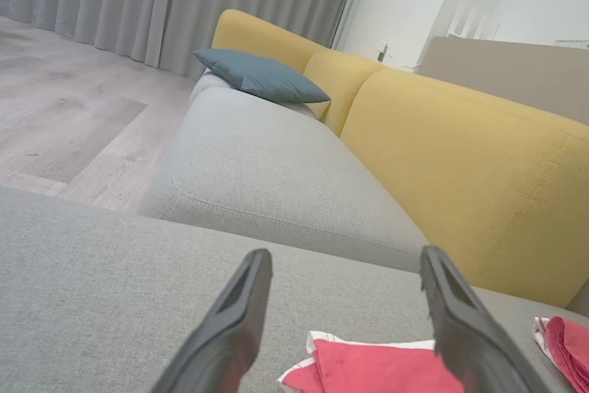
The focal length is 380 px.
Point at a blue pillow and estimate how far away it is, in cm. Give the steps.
Pixel: (262, 77)
Endpoints: (194, 52), (329, 100)
Size in pixels = √((329 − 194)² + (100 − 52)²) = 143 px
Physical size ≈ 66.7 cm
Depth = focal length × physical size / size in pixels = 380 × 66.7 / 143 = 177.2 cm
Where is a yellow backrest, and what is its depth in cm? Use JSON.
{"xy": [514, 184], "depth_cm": 71.8}
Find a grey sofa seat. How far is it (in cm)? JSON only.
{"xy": [31, 298], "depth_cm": 26.0}
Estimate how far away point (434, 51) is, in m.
1.798
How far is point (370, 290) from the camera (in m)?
0.447
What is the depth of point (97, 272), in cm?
30.5
